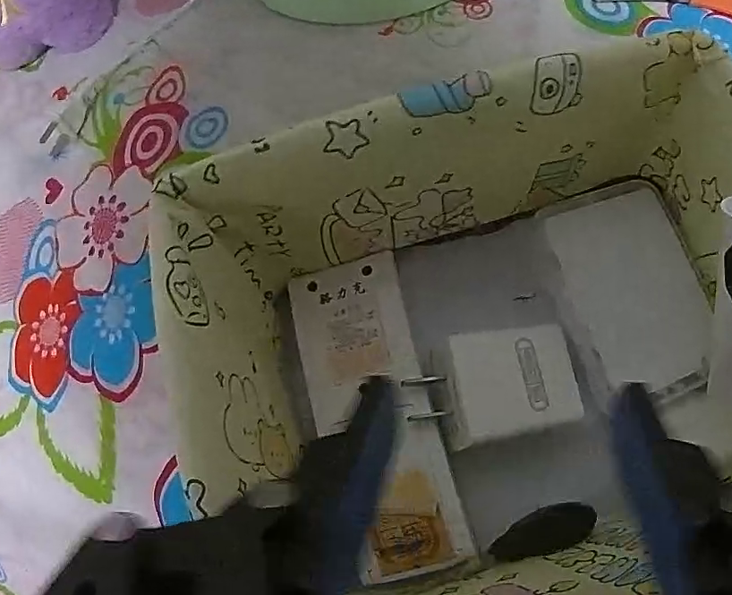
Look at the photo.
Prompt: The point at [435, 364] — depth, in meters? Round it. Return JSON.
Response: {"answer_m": 0.21}

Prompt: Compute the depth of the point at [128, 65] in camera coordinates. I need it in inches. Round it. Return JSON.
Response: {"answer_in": 12}

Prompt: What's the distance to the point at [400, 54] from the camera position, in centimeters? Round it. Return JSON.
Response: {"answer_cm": 28}

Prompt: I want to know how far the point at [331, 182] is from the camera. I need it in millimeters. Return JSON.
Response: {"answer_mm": 167}

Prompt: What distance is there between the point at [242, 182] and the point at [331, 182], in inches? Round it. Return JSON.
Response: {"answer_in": 1}

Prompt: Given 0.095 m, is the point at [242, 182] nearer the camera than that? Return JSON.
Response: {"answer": false}

